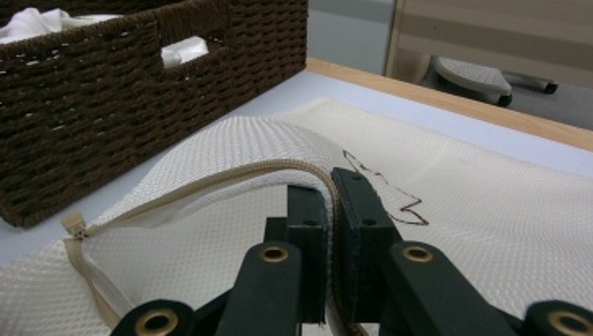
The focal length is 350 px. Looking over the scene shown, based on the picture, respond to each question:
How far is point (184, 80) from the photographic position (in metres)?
0.32

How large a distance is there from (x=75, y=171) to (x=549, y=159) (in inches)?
15.60

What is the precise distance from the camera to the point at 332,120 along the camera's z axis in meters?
0.36

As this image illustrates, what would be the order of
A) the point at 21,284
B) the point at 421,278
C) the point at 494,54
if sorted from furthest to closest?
the point at 494,54, the point at 21,284, the point at 421,278

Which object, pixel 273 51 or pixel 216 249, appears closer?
pixel 216 249

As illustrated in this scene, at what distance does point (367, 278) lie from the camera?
7.7cm

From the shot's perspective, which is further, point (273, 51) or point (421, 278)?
point (273, 51)

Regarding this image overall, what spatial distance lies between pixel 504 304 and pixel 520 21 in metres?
1.24

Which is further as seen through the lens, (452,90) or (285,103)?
(452,90)

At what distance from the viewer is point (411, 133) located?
34.7 cm

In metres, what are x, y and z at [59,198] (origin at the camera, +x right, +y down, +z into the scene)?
(-0.176, 0.023, 0.259)

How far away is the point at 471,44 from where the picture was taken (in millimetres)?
1240

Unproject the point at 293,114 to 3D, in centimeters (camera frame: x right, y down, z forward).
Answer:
(-0.3, -5.6, 37.4)

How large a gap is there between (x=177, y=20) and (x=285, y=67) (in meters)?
0.16

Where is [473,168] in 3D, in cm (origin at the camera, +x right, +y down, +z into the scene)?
(15.2, 0.0, 30.3)

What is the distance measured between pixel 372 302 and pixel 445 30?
1.39 metres

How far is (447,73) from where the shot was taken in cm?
165.7

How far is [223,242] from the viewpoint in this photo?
23.7 cm

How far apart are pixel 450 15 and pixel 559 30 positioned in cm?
32.5

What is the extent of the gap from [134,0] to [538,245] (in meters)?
0.56

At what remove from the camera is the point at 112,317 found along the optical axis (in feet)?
0.58

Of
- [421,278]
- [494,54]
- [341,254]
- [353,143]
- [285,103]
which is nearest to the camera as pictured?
[421,278]

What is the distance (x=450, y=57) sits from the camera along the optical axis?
4.257 feet
